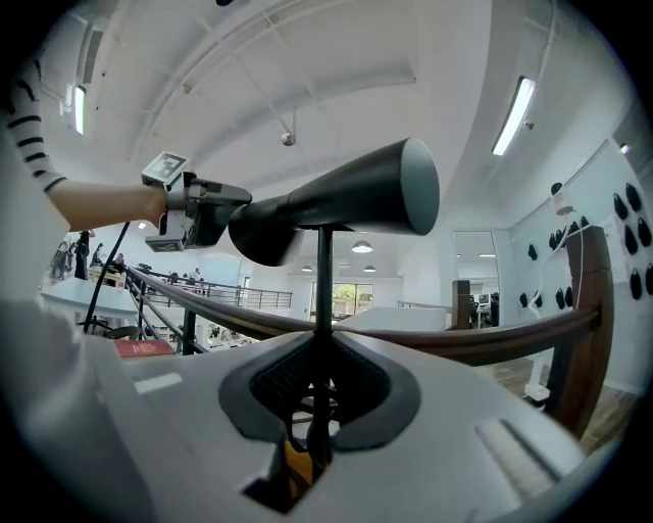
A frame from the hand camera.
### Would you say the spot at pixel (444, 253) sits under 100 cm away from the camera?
no

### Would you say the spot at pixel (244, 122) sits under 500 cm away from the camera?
yes

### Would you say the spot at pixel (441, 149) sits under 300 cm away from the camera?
yes

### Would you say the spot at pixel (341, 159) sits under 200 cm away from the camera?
no

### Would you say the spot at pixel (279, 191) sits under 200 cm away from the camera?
no

